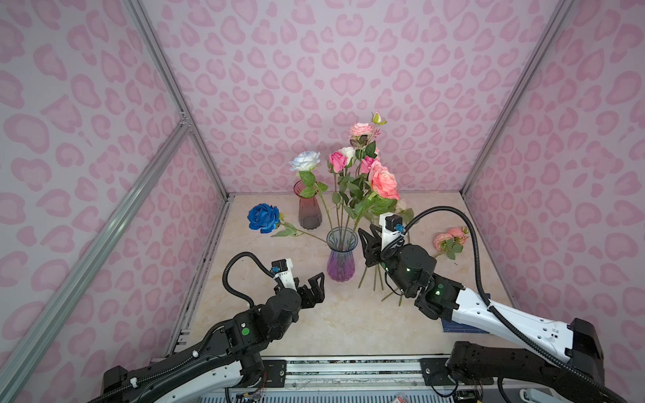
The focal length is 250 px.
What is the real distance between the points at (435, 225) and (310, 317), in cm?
65.7
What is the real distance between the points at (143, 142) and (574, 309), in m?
1.354
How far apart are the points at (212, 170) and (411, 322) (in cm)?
102.1
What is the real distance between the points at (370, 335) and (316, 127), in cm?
78.9
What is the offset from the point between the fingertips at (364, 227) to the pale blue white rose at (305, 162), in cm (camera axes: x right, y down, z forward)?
-16.3, -18.0, -0.8
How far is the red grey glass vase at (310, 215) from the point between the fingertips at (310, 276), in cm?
34.1
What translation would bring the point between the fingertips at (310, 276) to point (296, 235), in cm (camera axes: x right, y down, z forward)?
-3.1, -12.8, -7.0
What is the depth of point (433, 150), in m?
1.090
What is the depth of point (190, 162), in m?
1.005
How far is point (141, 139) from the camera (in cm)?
75.3
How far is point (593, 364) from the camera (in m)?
0.393
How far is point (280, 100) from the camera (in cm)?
92.8
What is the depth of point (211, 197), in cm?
117.7
